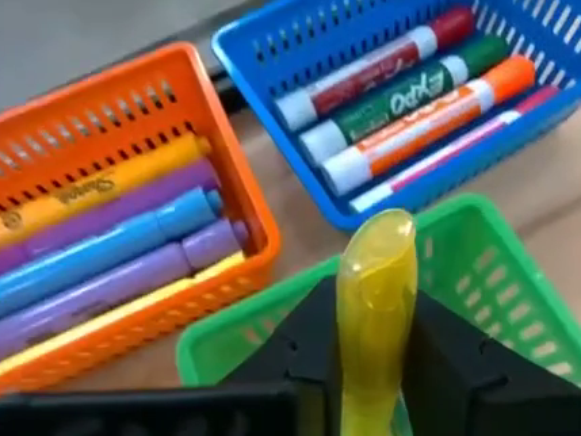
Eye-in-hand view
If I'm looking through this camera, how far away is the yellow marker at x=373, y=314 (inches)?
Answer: Approximately 3.1 inches.
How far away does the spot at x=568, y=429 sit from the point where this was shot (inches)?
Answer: I'd say 1.5 inches.
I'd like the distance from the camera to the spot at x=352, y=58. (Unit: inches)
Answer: I'd estimate 9.2 inches.
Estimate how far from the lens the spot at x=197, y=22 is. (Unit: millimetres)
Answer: Roughly 1479 millimetres from the viewpoint.
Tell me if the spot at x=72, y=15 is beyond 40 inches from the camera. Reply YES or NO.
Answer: YES.
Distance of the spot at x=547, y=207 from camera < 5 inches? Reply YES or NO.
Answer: NO.
